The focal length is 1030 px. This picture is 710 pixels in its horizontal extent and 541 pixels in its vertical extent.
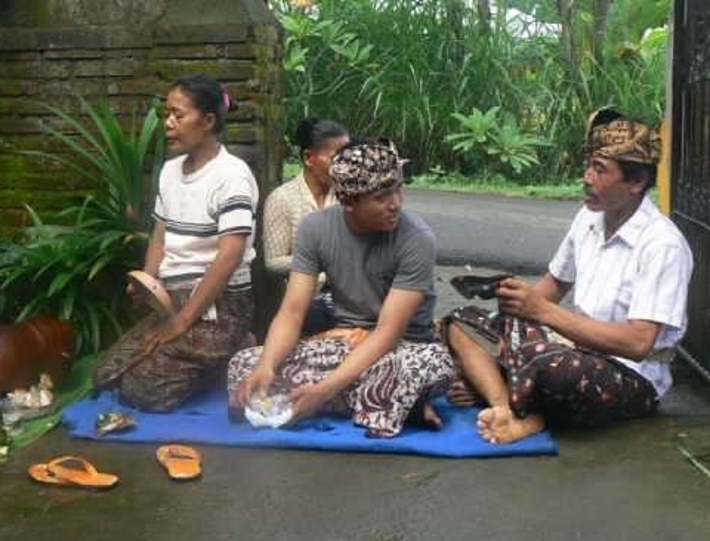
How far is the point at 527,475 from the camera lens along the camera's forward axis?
3.73 metres

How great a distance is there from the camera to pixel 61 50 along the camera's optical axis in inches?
216

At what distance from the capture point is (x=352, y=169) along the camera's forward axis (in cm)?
405

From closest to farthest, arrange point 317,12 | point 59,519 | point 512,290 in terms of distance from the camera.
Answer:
point 59,519
point 512,290
point 317,12

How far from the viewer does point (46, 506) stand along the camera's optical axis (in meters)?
3.52

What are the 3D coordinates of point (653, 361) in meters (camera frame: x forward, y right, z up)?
(4.19, 1.20, -0.37)

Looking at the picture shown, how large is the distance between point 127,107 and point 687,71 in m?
2.87

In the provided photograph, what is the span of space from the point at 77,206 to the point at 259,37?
1.33 m

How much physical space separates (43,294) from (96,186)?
2.45 ft

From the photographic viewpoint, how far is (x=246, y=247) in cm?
470

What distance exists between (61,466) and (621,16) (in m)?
11.0

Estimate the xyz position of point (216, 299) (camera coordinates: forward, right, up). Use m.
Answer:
(4.66, -0.62, -0.13)

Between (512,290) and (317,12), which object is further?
(317,12)

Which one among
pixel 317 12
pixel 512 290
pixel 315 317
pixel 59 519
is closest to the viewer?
pixel 59 519

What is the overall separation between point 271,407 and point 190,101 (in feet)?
4.76

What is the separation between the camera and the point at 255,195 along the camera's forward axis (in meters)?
4.72

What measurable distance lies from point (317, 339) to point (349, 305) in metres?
0.20

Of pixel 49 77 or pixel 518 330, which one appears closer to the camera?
pixel 518 330

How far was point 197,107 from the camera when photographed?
15.3ft

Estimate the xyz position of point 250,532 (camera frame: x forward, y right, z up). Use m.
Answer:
(3.29, -0.33, -0.84)

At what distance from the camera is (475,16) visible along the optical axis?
39.8 ft

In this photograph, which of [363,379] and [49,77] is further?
[49,77]

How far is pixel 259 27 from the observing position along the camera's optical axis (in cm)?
520
